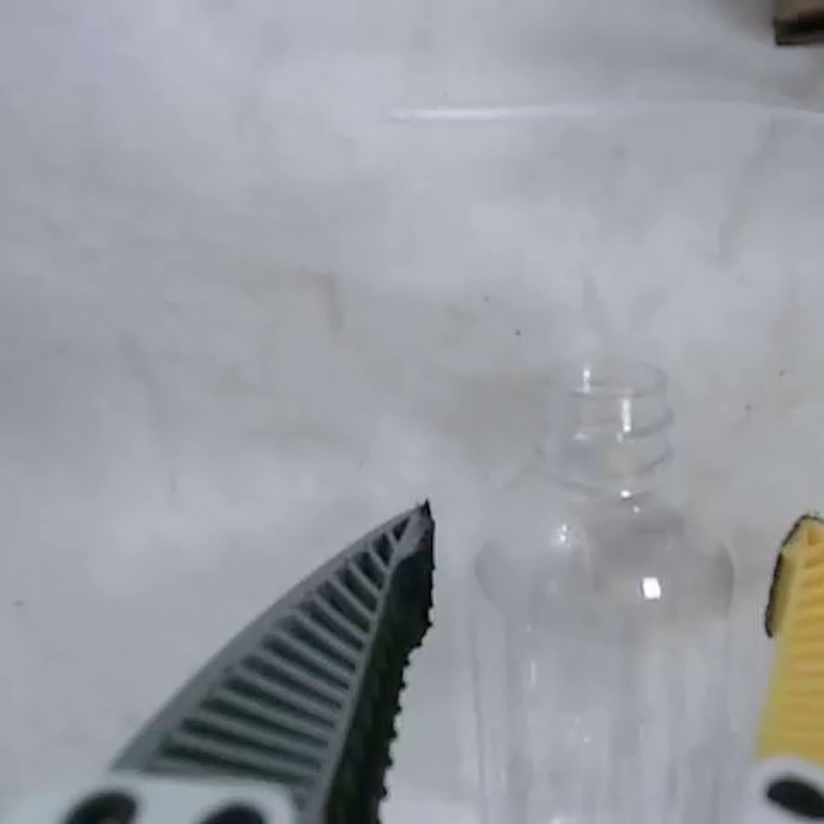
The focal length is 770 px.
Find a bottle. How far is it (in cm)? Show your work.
Pixel: (601, 599)
Edge pixels: (474, 591), (732, 591)
Apparent size = 732 − 474 = 258 px
True size ≈ 4.9 cm
Distance from the camera = focal length × true size / apparent size = 770 × 4.9 / 258 = 14.6 cm
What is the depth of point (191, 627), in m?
0.150
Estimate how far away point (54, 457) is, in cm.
13.8
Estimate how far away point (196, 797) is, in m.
0.073
